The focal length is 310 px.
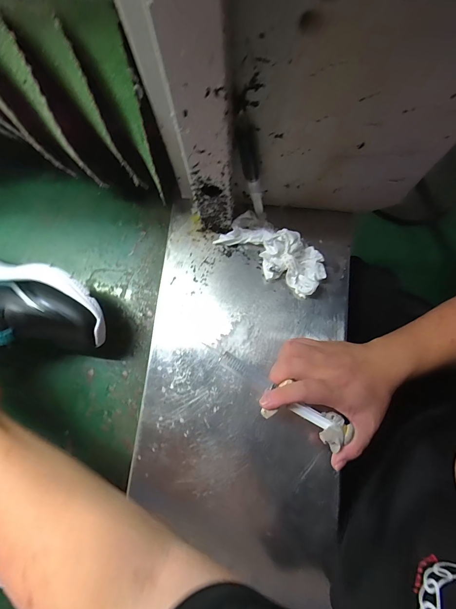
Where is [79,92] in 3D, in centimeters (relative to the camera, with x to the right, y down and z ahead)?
(-12.7, -18.0, 26.5)

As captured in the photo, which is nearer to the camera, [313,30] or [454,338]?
[313,30]

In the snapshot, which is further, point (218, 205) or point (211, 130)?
point (218, 205)

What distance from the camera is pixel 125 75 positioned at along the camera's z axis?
24.3 cm

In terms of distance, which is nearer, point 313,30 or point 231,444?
point 313,30

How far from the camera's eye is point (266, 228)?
1.262 feet

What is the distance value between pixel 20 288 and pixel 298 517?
38.7 cm

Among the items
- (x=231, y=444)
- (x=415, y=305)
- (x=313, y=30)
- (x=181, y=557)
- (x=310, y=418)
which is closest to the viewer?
(x=313, y=30)

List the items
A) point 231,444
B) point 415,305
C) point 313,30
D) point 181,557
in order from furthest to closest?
point 415,305, point 231,444, point 181,557, point 313,30

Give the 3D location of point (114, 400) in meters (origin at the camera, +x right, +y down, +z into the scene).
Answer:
(-0.145, 0.123, 0.398)

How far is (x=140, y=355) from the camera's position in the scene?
405 mm

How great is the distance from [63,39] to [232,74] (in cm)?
12.2

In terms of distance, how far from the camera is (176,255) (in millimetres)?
403

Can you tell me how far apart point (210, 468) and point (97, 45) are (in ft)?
1.31

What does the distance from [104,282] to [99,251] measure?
0.05 m

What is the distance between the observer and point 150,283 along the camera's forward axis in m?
0.42

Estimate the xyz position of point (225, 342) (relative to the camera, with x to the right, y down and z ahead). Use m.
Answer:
(-0.003, 0.046, 0.377)

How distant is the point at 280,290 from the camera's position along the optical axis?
15.19 inches

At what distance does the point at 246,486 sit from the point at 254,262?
0.26m

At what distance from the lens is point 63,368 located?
408mm

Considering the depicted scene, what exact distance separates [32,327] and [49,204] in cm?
21.2

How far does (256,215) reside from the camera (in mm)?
395

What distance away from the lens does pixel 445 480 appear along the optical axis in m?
0.30
